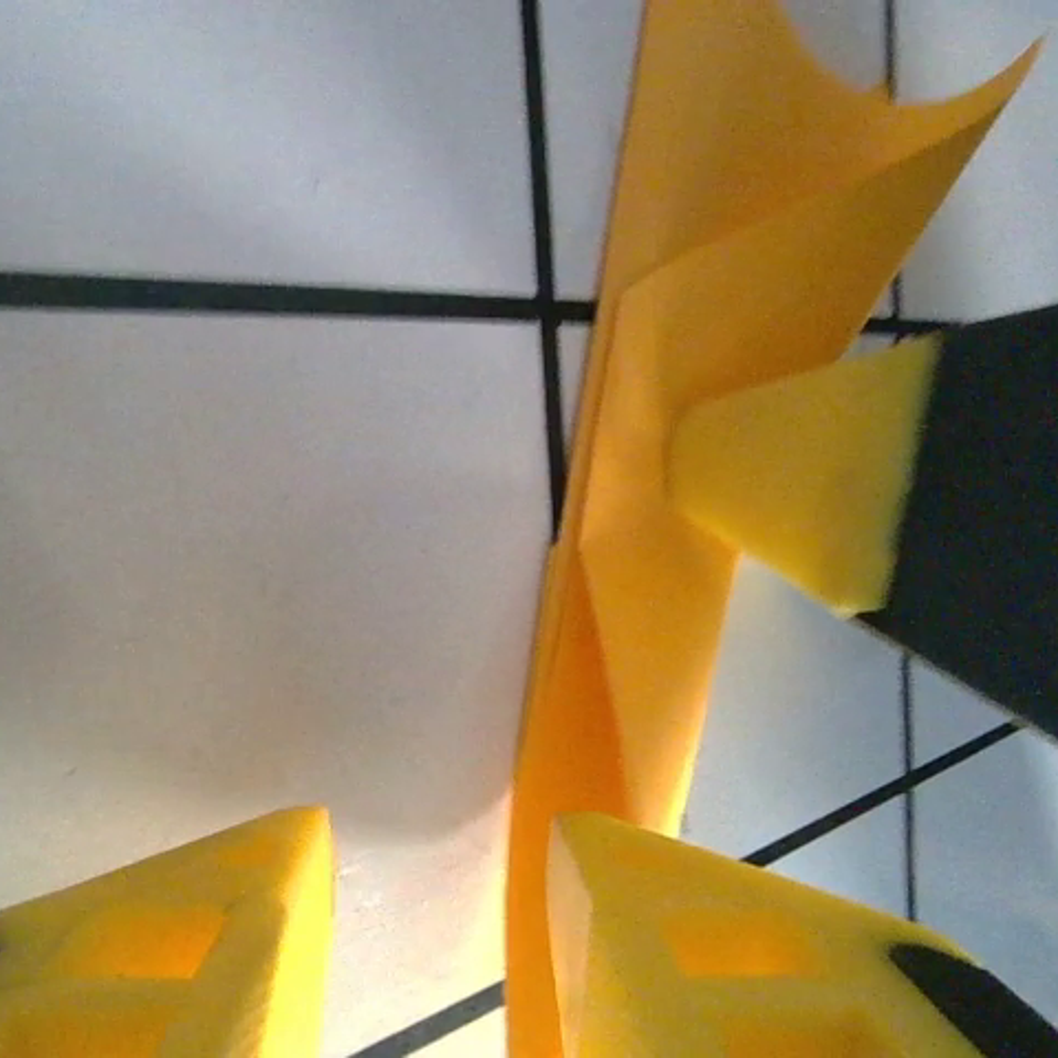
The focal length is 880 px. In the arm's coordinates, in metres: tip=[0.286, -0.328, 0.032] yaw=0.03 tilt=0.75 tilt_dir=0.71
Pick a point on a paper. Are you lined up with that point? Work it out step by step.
Paper: pixel (779, 188)
Where the gripper would land if lowered vertically: (334, 797)
Error right in the picture ~ 0.089 m
Error up in the picture ~ 0.096 m
Picture right, in the arm's axes = (cos(yaw), sin(yaw)) = (cos(0.03), sin(0.03)) = (1.000, 0.030)
Picture up, in the arm's axes = (-sin(yaw), cos(yaw)) = (-0.030, 1.000)
Move = error right * picture right + error up * picture up = 0.089 * (1.000, 0.030) + 0.096 * (-0.030, 1.000) = (0.086, 0.099) m
Target = tip + move = (0.286, -0.328) + (0.086, 0.099) = (0.372, -0.229) m
Length of the move = sqrt(0.086**2 + 0.099**2) = 0.131 m
Lined up (within 0.02 m)? 0.131 >= 0.02, so no
